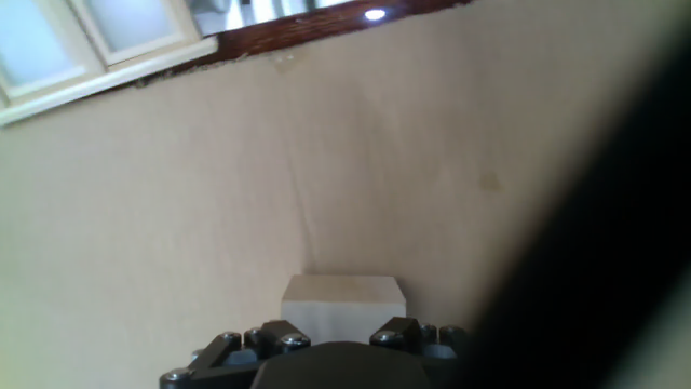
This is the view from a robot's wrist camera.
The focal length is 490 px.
What's the camera's distance to the surface at <659, 120>? [mm] Just the number.
284
Estimate depth: the surface at <38, 105>. [mm] Just the number.
289
how far away is the surface at <218, 62> from the camera in this shot
[mm] Just the number.
294
Can you tell how far the surface at <24, 39> is from the camera? [mm] Just the number.
284
